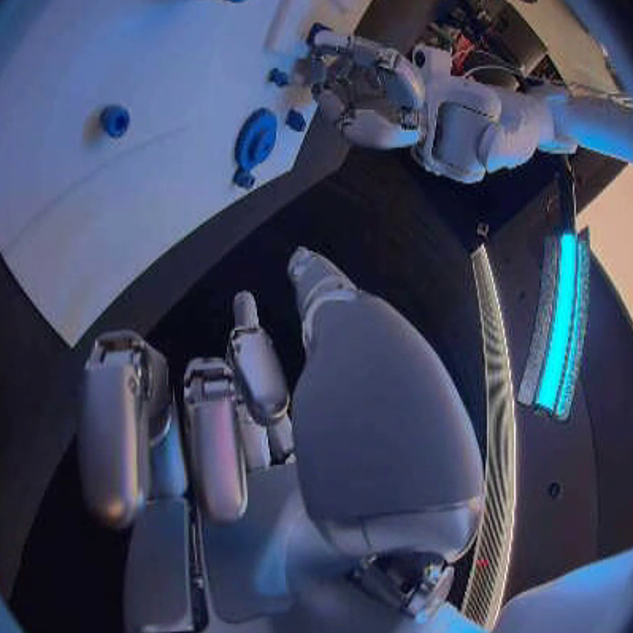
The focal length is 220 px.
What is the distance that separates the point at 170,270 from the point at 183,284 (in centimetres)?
5.3

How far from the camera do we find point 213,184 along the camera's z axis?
0.20 m

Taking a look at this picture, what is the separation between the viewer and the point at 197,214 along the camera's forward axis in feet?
0.69

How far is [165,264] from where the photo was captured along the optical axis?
212mm

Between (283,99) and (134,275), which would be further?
(283,99)

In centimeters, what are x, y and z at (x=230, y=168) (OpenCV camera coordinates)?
(-9.7, -13.8, 21.4)

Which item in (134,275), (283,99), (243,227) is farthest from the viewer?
(243,227)

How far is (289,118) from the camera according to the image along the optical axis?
241mm

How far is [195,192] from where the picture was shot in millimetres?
186

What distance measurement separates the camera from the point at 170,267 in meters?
0.23

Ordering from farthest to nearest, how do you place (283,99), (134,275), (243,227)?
(243,227) → (283,99) → (134,275)

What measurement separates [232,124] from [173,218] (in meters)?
0.09

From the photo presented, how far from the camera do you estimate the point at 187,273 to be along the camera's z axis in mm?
274

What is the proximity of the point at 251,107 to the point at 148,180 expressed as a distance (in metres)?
0.12

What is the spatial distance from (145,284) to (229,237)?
0.545ft

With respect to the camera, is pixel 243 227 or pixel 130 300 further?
pixel 243 227

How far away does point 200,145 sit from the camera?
5.93 inches

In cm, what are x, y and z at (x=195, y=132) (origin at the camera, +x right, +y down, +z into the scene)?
(-9.7, -12.4, 13.6)

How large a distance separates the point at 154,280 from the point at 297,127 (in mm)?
239

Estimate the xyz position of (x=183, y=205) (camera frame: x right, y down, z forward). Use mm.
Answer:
(-131, -92, 179)

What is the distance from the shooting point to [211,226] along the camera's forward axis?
26.3 cm

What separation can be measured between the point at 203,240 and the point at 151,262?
0.315 feet
